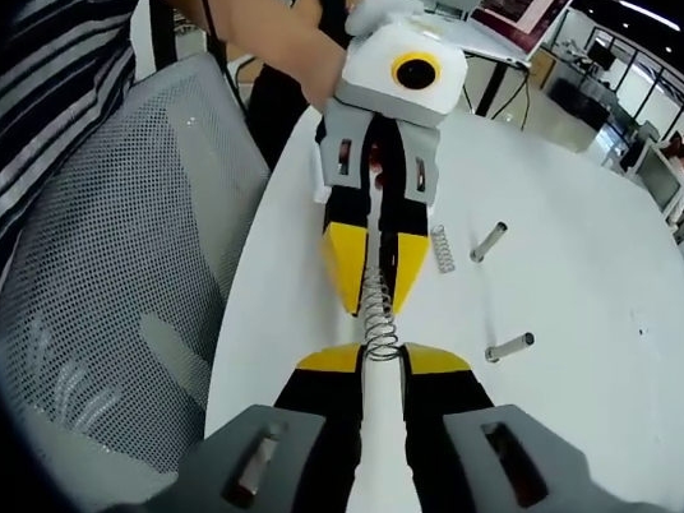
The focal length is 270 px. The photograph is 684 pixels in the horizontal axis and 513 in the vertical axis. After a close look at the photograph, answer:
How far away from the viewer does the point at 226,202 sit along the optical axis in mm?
262

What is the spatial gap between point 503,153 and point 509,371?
425mm

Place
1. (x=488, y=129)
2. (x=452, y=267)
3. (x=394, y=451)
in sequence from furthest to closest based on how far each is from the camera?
(x=488, y=129)
(x=452, y=267)
(x=394, y=451)

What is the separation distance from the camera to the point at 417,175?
0.517 feet

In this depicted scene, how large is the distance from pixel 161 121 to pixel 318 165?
15.3 centimetres

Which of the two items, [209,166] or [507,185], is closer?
[209,166]

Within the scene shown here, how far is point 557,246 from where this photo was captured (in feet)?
1.047

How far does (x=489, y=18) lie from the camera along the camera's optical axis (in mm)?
444

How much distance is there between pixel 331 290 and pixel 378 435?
0.138 metres

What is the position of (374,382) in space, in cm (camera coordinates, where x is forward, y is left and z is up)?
(20.7, -2.4, -10.5)

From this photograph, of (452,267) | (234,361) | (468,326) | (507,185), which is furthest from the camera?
(507,185)

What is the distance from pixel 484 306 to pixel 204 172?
0.313 metres

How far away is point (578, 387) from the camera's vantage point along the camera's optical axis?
0.198 meters

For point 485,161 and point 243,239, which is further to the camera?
point 485,161

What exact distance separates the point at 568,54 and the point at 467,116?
5106mm

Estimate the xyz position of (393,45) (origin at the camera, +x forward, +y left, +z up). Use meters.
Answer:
(0.105, -0.023, 0.106)

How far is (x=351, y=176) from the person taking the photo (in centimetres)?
14.6

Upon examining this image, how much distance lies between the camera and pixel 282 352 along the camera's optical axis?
214 millimetres

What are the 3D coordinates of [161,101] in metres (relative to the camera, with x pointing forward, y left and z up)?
(0.163, 0.158, 0.124)

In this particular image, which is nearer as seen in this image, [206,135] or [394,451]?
[394,451]

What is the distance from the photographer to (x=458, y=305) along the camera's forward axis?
0.254m

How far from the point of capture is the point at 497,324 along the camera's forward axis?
0.799ft

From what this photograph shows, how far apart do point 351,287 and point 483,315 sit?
0.597ft
